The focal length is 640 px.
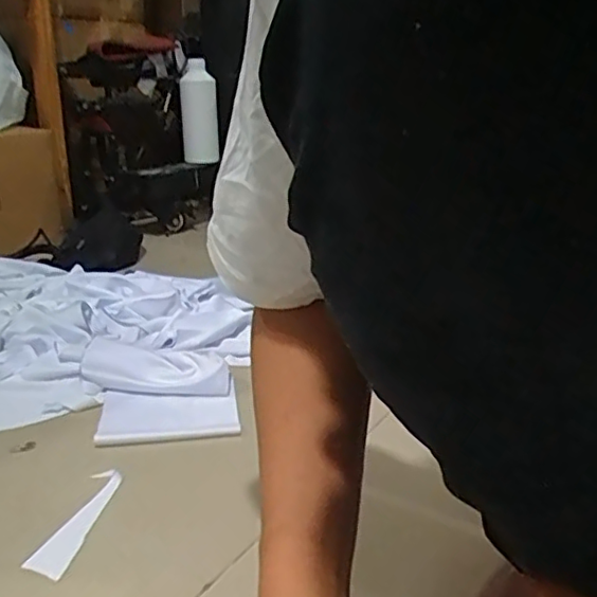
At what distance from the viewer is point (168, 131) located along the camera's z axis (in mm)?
1615

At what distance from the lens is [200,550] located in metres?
0.516

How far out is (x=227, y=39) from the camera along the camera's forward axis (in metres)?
1.482

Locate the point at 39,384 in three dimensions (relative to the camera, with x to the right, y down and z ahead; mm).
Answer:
(-305, 102, 753)

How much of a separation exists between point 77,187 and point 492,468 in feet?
4.314

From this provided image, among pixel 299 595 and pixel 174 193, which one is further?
pixel 174 193

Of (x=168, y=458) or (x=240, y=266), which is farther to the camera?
(x=168, y=458)

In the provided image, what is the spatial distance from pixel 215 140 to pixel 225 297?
65.2 centimetres

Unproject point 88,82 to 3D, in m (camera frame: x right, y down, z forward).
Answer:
(-0.480, -0.495, 1.462)

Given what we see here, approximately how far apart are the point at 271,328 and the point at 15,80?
1134 mm

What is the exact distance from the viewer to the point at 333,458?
37.0 centimetres

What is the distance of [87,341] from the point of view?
814 mm

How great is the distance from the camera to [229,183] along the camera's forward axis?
0.376 meters

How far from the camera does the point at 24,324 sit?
82.0cm

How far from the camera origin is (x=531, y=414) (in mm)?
422

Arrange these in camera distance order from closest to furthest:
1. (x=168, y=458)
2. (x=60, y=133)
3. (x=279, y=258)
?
1. (x=279, y=258)
2. (x=168, y=458)
3. (x=60, y=133)

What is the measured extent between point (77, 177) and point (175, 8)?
0.479 meters

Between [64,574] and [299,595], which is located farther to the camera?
[64,574]

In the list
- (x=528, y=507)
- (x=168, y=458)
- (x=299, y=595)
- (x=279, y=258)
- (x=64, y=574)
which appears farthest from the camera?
(x=168, y=458)

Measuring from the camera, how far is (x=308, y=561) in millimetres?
324

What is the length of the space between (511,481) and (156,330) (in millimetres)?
586

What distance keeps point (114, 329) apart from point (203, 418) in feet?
0.799

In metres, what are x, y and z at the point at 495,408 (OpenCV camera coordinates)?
(0.129, 0.072, 0.418)
